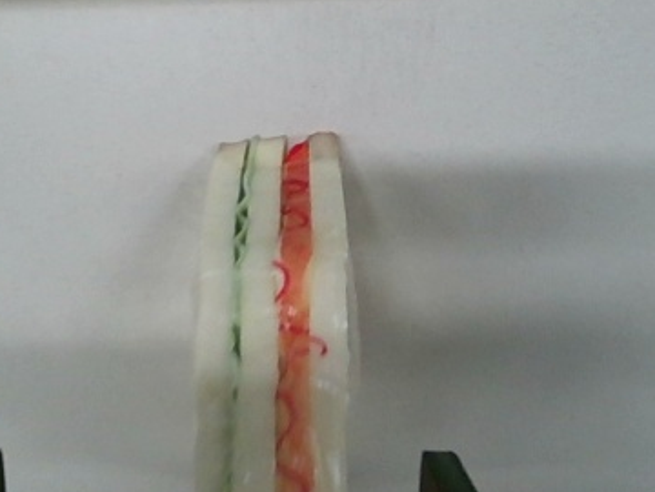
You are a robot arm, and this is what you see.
How far away does the sandwich @ (275,334) sit from the point where this was shot? Measure in centimetres. Answer: ~20.8 cm.
What's the distance from my viewpoint to pixel (357,126)? Measure in centimetres. Answer: ~27.2 cm.
the depth at pixel (226,301)? Measure in centimetres. Answer: ~21.3 cm.
Out of pixel (548,481) and pixel (641,22), which one is the farther away? Answer: Pixel (548,481).
What depth does the camera see pixel (559,51) at? Measure in centimetres. Answer: ~26.7 cm.
How far off is the tray @ (11,243) from the sandwich @ (275,334)? Measure in centimetres. Answer: ~13.8 cm.
How far from the camera would you say the tray @ (11,243) is? Measure in centimetres. Answer: ~28.1 cm.
